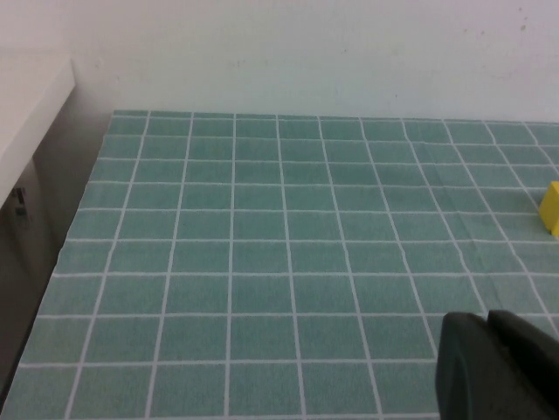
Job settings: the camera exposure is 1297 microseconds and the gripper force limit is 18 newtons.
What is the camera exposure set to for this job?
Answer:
1297 microseconds
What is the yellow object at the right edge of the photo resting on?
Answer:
the green gridded surface
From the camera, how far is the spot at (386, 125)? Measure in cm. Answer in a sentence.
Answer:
It's 63.5 centimeters away.
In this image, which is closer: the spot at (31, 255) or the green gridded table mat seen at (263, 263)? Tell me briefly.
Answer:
the green gridded table mat seen at (263, 263)
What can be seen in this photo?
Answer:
A green surface with a pale grid, part of a yellow object, a dark gripper part, a pale wall and a white-topped edge on the left.
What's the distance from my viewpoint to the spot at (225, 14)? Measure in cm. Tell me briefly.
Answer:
Estimated at 56.8 centimeters.
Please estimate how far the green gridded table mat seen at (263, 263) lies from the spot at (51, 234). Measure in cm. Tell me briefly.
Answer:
Best guess: 39.5 centimeters.
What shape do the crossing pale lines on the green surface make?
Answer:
squares
